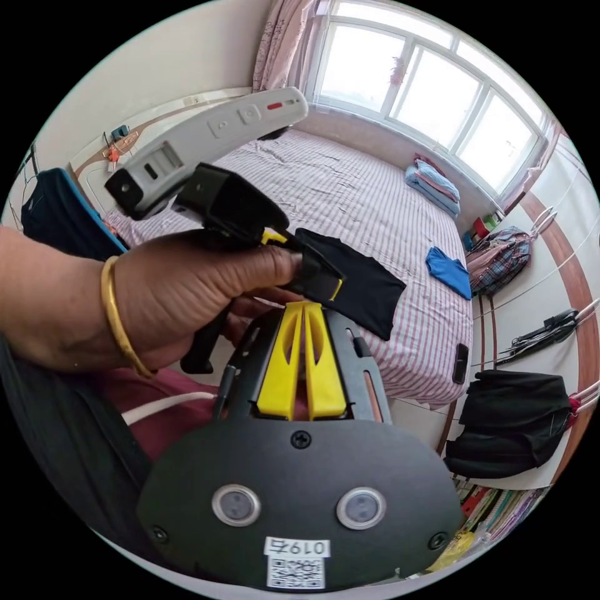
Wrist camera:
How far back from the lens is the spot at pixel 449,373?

around 23.3 in

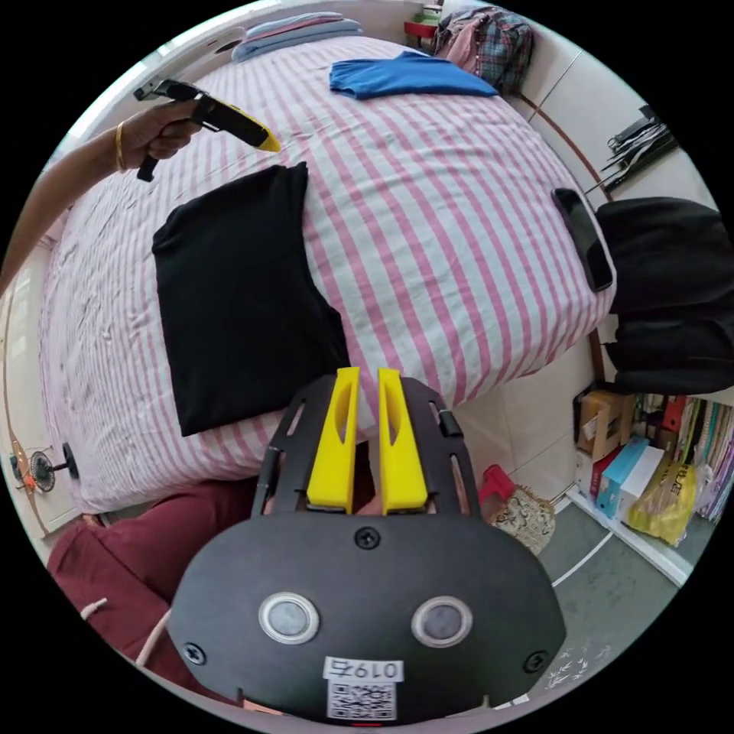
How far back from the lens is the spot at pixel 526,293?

around 8.9 in

